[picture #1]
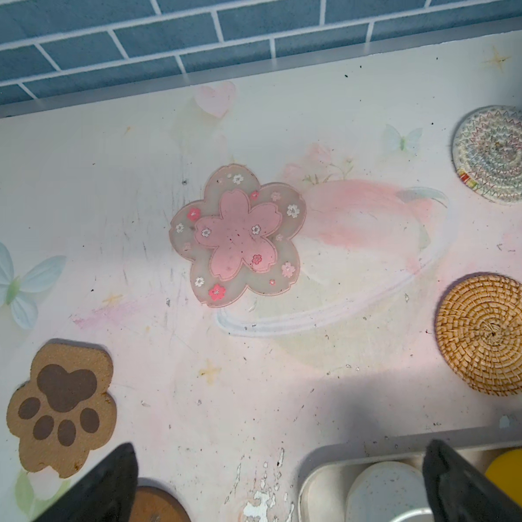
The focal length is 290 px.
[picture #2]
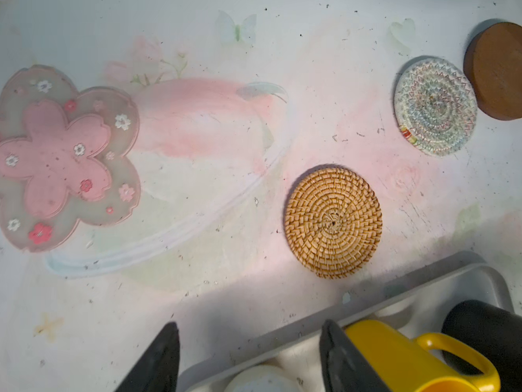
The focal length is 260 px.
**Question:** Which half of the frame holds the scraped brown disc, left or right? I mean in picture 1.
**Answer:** Left.

